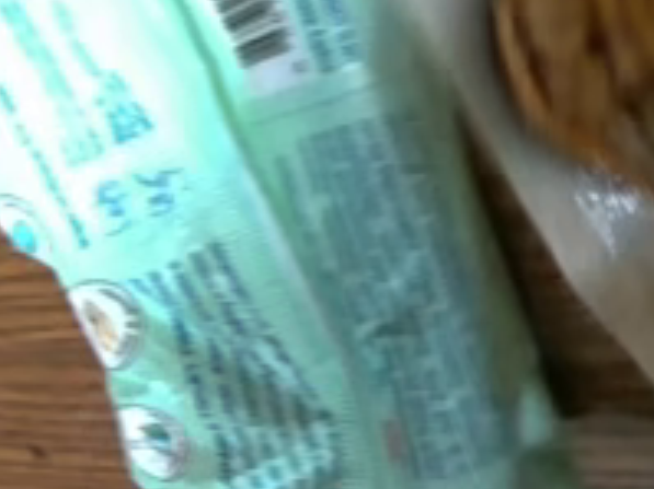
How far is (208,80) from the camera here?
122mm

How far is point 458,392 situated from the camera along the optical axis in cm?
12.7

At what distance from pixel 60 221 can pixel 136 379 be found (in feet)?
0.08

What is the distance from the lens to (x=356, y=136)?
12.0cm

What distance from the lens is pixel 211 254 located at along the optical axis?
0.437ft

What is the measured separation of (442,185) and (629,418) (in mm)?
48

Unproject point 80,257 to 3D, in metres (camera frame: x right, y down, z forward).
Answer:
(-0.033, 0.002, 0.143)

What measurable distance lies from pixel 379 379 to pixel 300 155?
29 millimetres

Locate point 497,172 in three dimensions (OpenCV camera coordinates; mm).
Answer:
(22, -9, 135)

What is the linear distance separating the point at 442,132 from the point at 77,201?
0.05 m

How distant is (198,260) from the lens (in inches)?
5.30

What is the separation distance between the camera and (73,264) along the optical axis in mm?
144

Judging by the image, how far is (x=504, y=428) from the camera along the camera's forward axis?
0.421 feet

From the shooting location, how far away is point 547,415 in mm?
142

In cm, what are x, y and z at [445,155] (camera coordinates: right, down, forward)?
(1.4, -1.0, 12.4)

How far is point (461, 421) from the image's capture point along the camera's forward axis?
0.13 m

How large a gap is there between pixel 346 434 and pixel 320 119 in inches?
1.61
